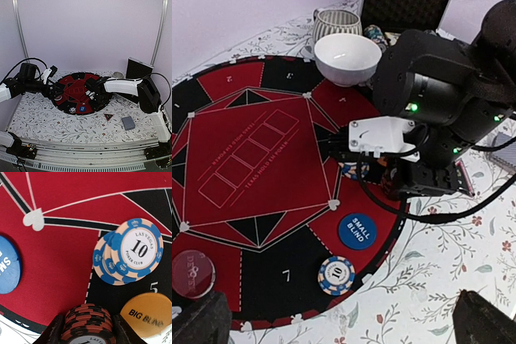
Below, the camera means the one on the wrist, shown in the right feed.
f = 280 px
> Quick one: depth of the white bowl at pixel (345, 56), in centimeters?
roughly 48.2 cm
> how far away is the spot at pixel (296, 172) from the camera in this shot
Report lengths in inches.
roughly 15.0 in
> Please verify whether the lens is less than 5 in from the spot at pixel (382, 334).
no
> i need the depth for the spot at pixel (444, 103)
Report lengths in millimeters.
roughly 192 mm
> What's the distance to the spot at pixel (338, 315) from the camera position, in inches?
roughly 11.4 in
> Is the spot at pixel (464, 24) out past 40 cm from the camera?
yes
